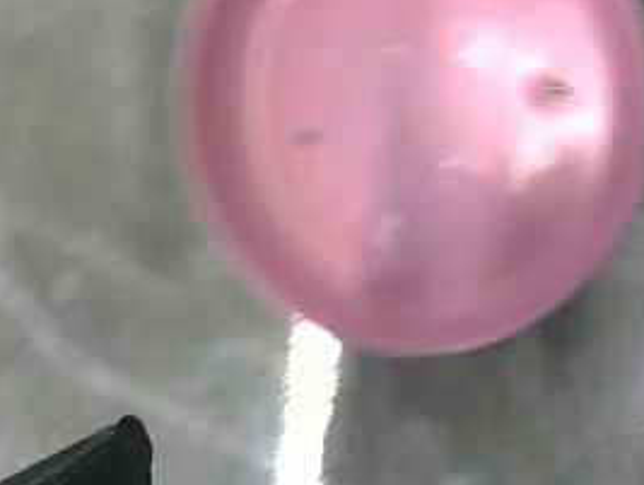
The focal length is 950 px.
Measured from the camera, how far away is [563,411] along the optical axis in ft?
0.789

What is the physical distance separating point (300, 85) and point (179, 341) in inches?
2.96

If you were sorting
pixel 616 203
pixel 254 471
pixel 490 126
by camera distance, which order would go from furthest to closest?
pixel 254 471, pixel 490 126, pixel 616 203

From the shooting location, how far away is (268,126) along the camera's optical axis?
9.76 inches

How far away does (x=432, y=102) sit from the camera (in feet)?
0.778

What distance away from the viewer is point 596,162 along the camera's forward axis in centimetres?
22.3

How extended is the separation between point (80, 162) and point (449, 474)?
0.129 meters

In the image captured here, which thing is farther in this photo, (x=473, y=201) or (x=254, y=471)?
(x=254, y=471)

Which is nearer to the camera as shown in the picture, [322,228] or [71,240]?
[322,228]

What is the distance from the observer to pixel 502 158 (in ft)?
0.762

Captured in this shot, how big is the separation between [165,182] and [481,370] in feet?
0.321

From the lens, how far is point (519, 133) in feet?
0.755

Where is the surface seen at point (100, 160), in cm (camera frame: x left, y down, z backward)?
(5.8, -2.1, -26.5)

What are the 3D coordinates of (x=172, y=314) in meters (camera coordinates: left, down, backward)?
(0.040, 0.020, -0.261)

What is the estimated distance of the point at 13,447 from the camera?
269 mm

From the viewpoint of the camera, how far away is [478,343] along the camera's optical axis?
21.8cm

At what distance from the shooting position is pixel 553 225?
0.228 m

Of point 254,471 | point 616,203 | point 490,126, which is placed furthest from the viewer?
point 254,471

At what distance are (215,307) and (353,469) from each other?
0.057 meters

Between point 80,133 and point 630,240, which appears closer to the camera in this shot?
point 630,240

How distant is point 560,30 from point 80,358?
6.01 inches

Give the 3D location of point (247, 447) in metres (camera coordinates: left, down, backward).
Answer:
(0.020, 0.056, -0.256)
